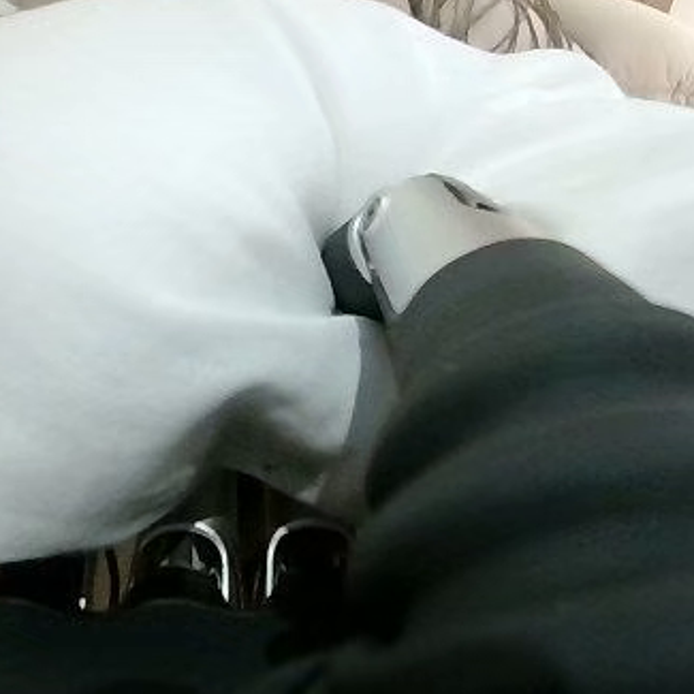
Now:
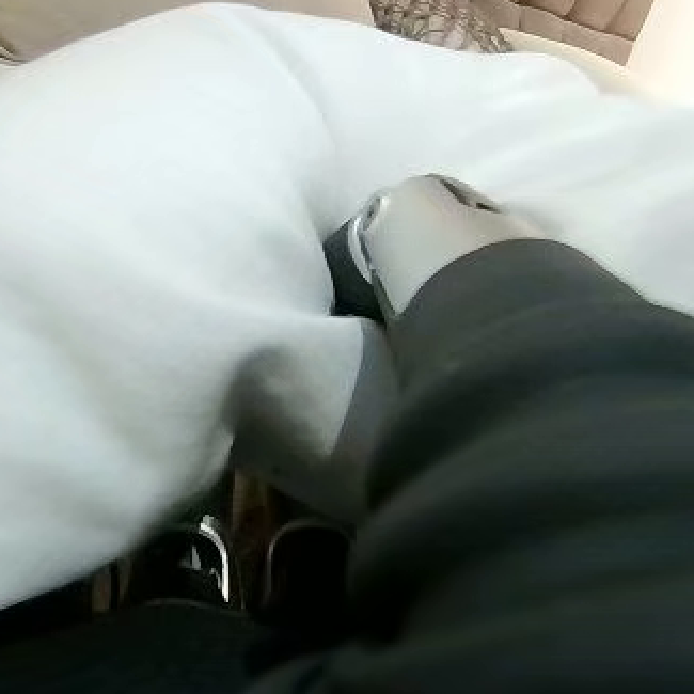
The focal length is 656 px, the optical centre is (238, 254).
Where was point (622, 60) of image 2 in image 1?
[665, 7]
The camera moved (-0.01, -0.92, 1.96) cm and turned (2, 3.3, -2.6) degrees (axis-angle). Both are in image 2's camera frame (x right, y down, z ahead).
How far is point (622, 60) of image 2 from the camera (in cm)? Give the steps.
Match in image 1: (665, 7)
Lens distortion: small
With the camera's turn undone = (665, 7) rotated by (-2, -3.3, 2.6) degrees = (618, 59)
Parallax in x = 618 − 622 = -4 px, too small to triangulate
Depth by eye ≈ 170.2 cm
